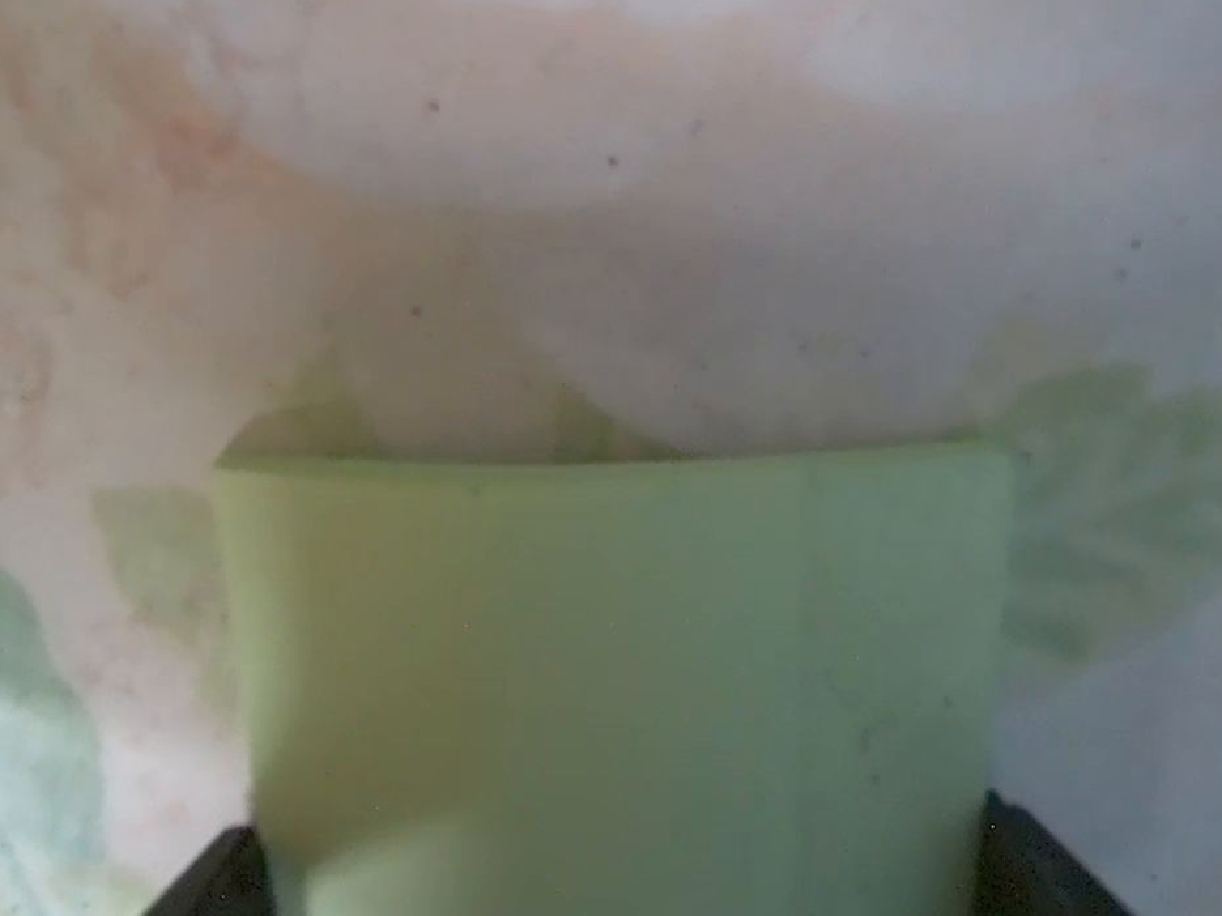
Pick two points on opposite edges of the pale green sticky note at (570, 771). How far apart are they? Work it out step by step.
Actual span ≈ 7.4 cm
Edges: (250, 771), (987, 771)
Span in the image = 987 - 250 = 737 px
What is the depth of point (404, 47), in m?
0.08
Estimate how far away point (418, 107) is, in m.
0.08
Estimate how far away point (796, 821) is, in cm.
8.2
